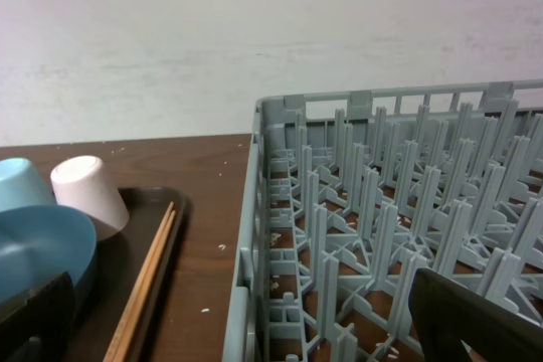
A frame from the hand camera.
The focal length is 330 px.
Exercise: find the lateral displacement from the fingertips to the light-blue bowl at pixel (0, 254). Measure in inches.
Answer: 10.5 to the left
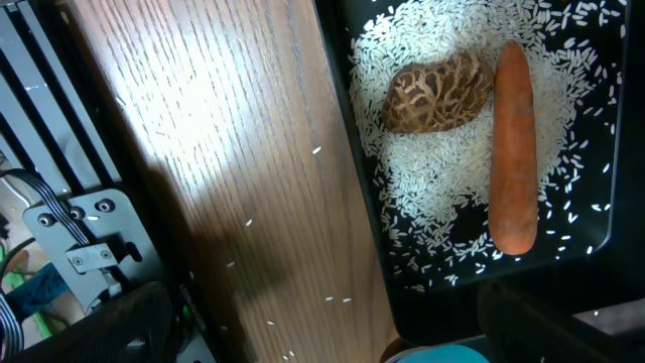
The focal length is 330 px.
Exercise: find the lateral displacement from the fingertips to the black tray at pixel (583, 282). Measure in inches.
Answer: 7.5 to the right
